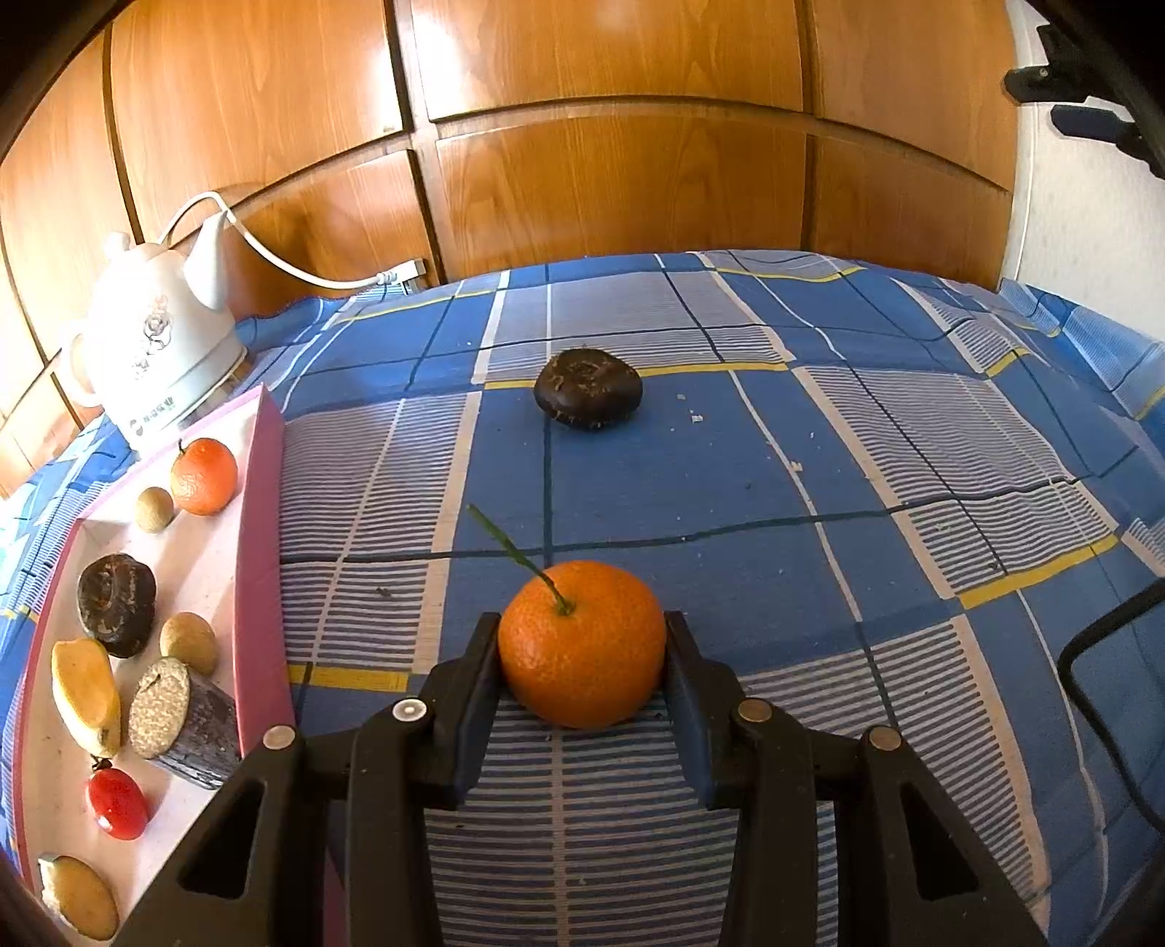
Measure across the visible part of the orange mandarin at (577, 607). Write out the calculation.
True size ≈ 3.7 cm
Edges: (499, 624), (651, 593)
Apparent size = sqrt((651 - 499)^2 + (624 - 593)^2) = 155 px
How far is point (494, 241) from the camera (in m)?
0.373
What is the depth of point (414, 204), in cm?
33.2
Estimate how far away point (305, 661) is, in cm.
11.9
